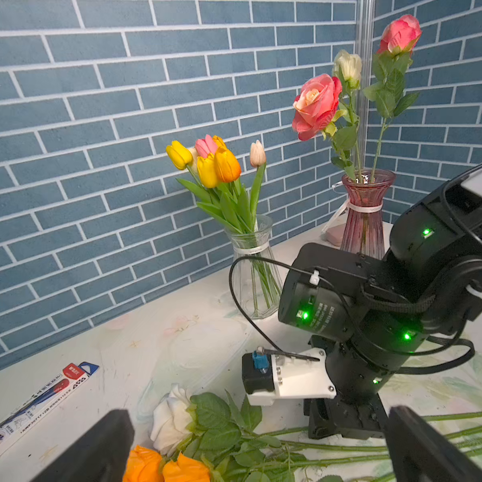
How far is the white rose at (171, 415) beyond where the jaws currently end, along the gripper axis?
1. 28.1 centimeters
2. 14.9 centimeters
2
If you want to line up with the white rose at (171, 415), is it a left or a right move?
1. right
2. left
2
